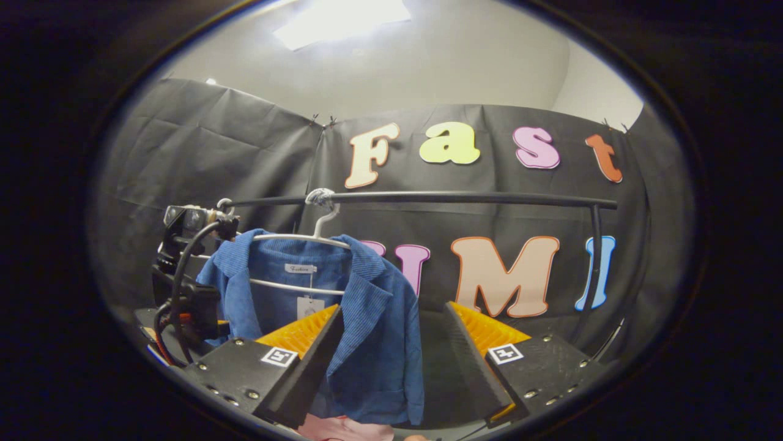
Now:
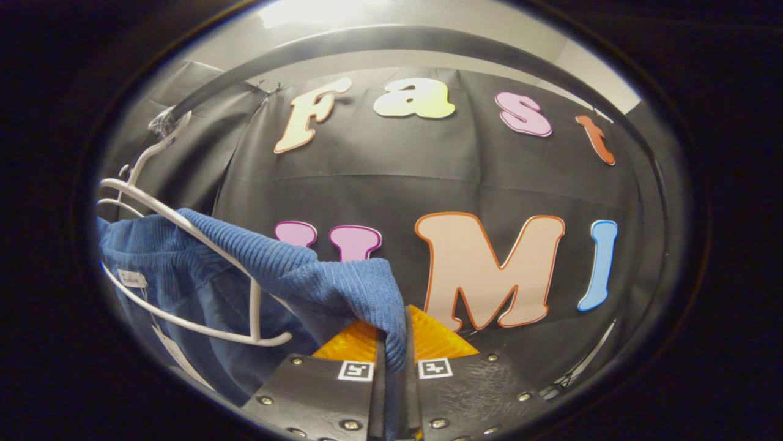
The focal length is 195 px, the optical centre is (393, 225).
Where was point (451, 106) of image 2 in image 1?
[477, 152]
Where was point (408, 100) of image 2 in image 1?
[445, 147]
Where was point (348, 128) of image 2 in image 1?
[403, 172]
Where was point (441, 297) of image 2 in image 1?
[467, 292]
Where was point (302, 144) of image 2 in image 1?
[368, 183]
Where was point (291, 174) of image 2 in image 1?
[363, 206]
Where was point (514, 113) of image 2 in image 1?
[527, 149]
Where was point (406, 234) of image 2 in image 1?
[445, 251]
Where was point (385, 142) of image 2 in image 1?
[431, 185]
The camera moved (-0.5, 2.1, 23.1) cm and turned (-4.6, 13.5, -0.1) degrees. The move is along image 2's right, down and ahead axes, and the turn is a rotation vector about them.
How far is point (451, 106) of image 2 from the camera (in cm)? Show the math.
Match in image 1: (477, 152)
Lens distortion: too large to triangulate
Estimated depth ≈ 47.5 cm
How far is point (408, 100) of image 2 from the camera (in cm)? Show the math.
Match in image 1: (445, 147)
Lens distortion: too large to triangulate
Estimated depth ≈ 51.5 cm
